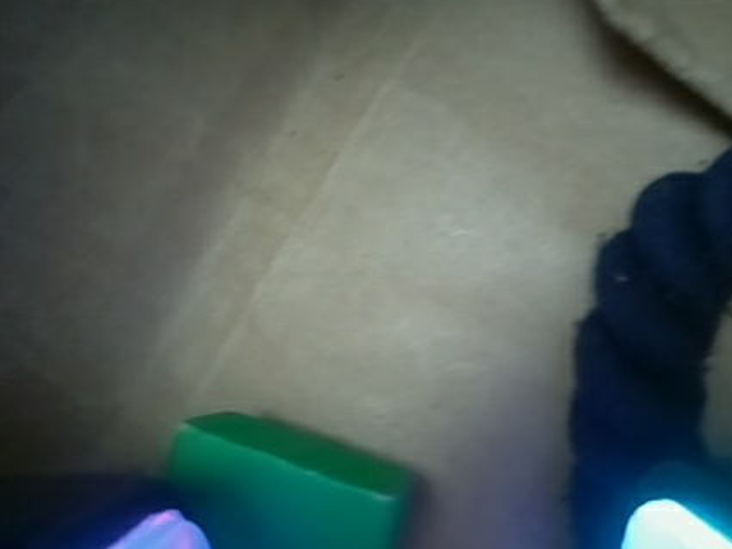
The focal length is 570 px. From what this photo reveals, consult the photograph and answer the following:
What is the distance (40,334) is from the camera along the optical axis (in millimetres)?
89

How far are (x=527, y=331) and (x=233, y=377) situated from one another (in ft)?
0.158

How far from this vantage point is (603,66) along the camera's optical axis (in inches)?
3.72

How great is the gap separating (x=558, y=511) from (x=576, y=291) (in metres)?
0.034

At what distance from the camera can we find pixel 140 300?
0.313 feet

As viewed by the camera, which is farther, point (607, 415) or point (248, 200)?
point (248, 200)

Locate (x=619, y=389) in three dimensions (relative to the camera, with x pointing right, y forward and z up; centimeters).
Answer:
(3.4, 7.4, -1.5)

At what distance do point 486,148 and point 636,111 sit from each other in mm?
25

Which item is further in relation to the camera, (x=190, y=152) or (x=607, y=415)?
(x=190, y=152)

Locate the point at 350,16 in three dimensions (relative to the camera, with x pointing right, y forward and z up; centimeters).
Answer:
(-0.3, 10.4, 4.7)

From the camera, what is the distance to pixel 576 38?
96 millimetres

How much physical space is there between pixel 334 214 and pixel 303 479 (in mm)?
46

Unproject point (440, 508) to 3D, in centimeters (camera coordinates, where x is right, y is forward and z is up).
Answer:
(1.1, 8.3, -3.5)

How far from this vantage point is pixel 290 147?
10.1 cm

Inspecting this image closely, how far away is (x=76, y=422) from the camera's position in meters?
0.092

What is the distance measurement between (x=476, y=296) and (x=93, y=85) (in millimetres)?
66

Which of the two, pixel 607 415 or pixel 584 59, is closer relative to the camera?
pixel 607 415

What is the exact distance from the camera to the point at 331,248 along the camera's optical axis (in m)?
0.096

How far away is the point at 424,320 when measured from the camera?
90 mm

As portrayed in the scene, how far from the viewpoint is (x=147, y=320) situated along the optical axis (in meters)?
0.096
